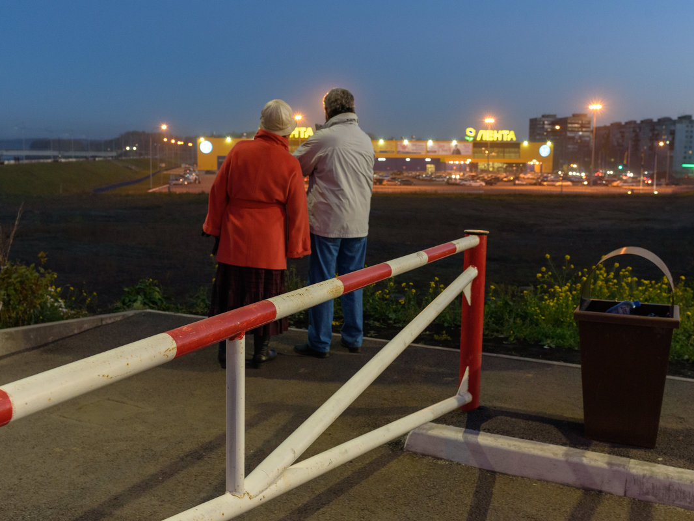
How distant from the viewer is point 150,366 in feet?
5.54

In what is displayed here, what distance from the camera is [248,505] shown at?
206 centimetres

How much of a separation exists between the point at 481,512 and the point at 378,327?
13.2 ft

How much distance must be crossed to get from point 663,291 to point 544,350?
7.00 feet

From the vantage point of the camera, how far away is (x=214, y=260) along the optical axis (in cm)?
1571

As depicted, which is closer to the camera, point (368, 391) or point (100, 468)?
point (100, 468)

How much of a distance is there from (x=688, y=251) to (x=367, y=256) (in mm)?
8669

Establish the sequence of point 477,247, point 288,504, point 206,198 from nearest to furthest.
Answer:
point 288,504
point 477,247
point 206,198

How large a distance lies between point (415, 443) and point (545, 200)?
44.5m

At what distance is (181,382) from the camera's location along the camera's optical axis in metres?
4.88

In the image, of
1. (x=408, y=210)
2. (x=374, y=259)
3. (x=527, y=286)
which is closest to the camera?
(x=527, y=286)

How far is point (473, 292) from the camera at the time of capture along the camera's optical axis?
4.12m

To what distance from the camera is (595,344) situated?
3.67 meters

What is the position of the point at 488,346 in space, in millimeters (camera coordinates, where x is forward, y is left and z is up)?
(6423, -1247, -758)

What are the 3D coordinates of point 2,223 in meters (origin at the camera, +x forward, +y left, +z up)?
(24.98, 11.80, 1.28)

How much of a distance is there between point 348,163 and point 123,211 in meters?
27.7

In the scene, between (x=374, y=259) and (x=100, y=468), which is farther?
(x=374, y=259)

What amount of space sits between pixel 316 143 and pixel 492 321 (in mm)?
2817

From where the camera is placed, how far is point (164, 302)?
7.97 m

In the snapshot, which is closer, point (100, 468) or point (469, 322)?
point (100, 468)

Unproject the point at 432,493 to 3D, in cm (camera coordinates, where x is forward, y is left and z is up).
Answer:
(330, -39, -106)

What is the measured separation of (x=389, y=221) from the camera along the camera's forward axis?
27.6 metres

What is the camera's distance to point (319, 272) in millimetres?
5585
